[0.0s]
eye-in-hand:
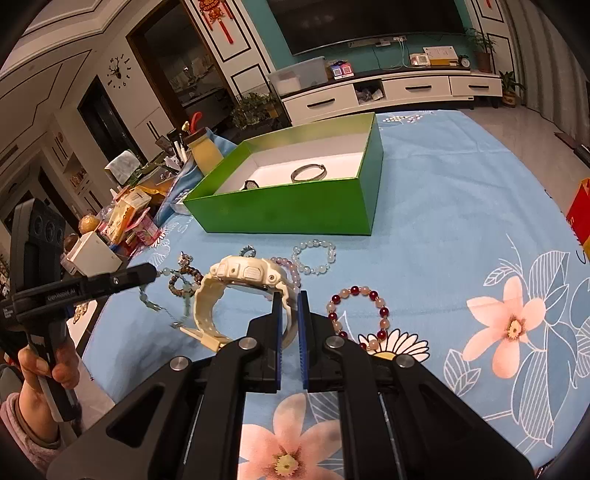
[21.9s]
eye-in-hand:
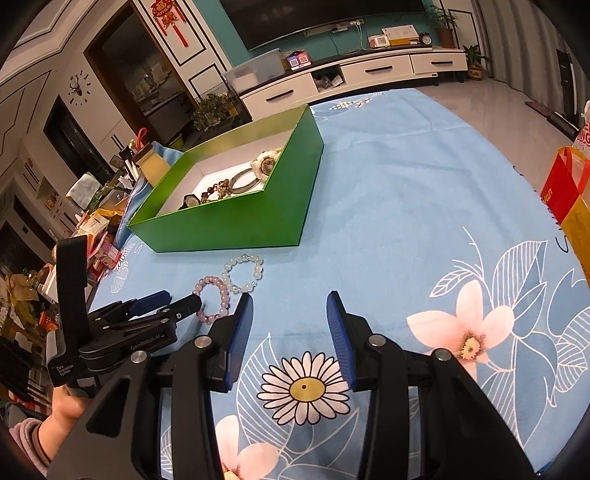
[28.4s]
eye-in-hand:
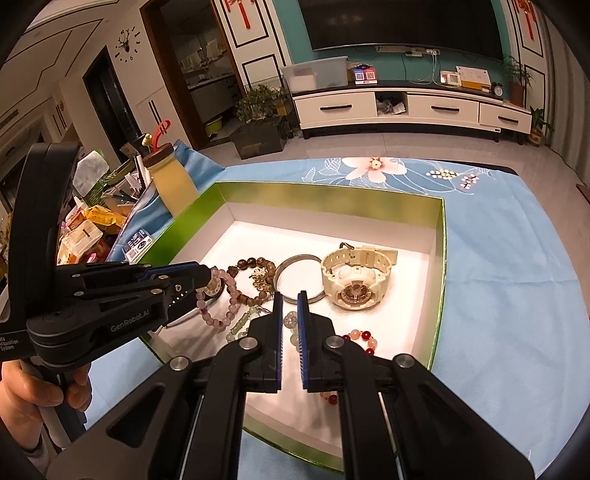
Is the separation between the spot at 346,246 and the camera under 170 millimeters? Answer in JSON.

{"estimate": false}

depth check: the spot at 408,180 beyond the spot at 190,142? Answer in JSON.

{"estimate": false}

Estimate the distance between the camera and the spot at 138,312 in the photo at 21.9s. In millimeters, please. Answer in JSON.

{"estimate_mm": 205}

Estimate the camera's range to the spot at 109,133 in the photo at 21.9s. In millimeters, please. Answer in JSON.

{"estimate_mm": 1928}

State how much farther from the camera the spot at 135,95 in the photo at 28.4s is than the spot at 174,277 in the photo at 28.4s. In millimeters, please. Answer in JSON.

{"estimate_mm": 1756}

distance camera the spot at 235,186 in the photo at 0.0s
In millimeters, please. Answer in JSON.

{"estimate_mm": 429}

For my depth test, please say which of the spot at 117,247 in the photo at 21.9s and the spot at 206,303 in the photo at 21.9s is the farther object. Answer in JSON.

{"estimate": "spot at 117,247 in the photo at 21.9s"}

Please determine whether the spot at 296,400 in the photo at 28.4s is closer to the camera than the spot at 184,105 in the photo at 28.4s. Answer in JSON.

{"estimate": true}

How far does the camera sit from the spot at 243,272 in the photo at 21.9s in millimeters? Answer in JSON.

{"estimate_mm": 234}

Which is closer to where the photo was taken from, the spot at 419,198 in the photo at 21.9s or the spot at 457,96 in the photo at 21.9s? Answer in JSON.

{"estimate": "spot at 419,198 in the photo at 21.9s"}

